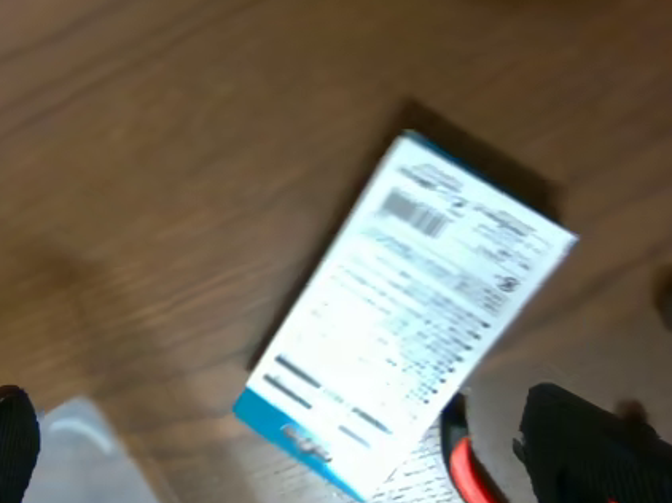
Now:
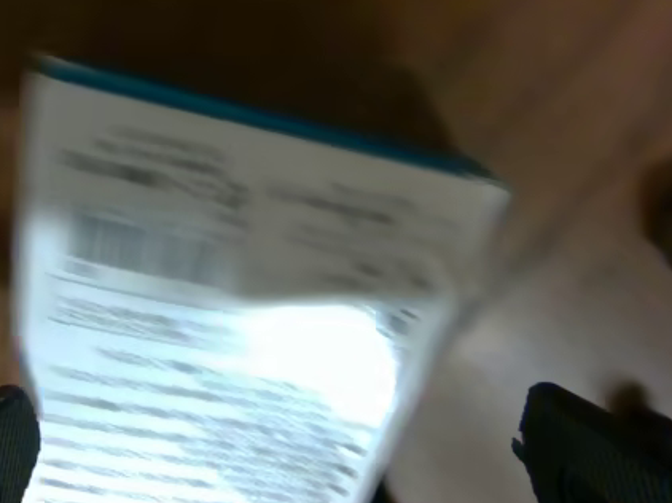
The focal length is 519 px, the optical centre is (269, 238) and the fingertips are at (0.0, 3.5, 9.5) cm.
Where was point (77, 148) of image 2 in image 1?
[405, 166]
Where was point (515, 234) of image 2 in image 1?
[578, 280]
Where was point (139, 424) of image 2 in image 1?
[370, 296]
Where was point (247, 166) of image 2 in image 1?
[470, 192]
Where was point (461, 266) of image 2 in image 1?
[547, 265]
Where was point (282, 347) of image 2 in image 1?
[452, 279]
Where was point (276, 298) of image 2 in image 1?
[459, 253]
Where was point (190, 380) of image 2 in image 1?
[404, 282]
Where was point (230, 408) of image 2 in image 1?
[414, 303]
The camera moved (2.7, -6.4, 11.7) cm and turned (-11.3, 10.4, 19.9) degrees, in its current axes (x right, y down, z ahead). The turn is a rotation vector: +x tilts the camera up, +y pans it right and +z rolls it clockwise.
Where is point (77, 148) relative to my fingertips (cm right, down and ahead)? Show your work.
Match in image 1: (405, 166)
Lens distortion: small
With the camera's turn undone = (405, 166) rotated by (11.3, -10.4, -19.9) degrees = (263, 35)
Shift in x = 263 - 77 = 186 px
Pixels from centre = 263 - 269 = -6 px
Depth = (focal length * move right - pixels from centre * move ahead) / shift = (519 * 2.7 - (-6) * 11.7) / 186 = (1401.3 - (-70.2)) / 186 = 1471.5 / 186 = 7.9 cm
Right of the camera = (x - centre x) * depth / focal length = (77 - 269) * 7.9 / 519 = -2.9 cm
Down from the camera = (y - centre y) * depth / focal length = (148 - 238) * 7.9 / 519 = -1.4 cm
Offset = (right, down, depth) - fingertips = (-2.9, -1.4, 7.9) - (0.0, 3.5, 9.5) = (-2.9, -4.9, -1.6) cm
Would closing now pinch that exact spot? no
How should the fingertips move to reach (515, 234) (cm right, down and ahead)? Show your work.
Match in image 1: (578, 280)
Lens distortion: small
With the camera's turn undone = (578, 280) rotated by (11.3, -10.4, -19.9) degrees = (447, 94)
Shift in y = 94 - 234 = -140 px
Pixels from centre = 94 - 238 = -144 px
Depth = (focal length * move down - pixels from centre * move ahead) / shift = (519 * (-6.4) - (-144) * 11.7) / (-140) = (-3321.6 - (-1684.8)) / (-140) = -1636.8 / (-140) = 11.7 cm
Right of the camera = (x - centre x) * depth / focal length = (515 - 269) * 11.7 / 519 = 5.5 cm
Down from the camera = (y - centre y) * depth / focal length = (234 - 238) * 11.7 / 519 = -0.1 cm
Offset = (right, down, depth) - fingertips = (5.5, -0.1, 11.7) - (0.0, 3.5, 9.5) = (5.5, -3.6, 2.2) cm
Would closing now pinch that exact spot? no
